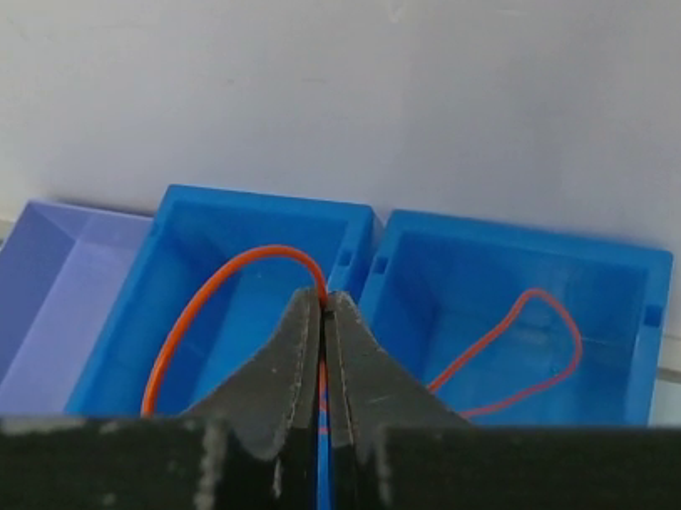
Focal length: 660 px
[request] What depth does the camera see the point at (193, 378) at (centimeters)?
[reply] about 49 cm
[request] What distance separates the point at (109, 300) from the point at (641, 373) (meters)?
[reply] about 0.42 m
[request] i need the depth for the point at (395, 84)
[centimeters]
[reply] about 29 cm
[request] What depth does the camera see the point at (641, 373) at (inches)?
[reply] about 12 in
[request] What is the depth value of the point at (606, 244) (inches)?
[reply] about 13 in
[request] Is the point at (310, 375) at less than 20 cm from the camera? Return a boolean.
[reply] true
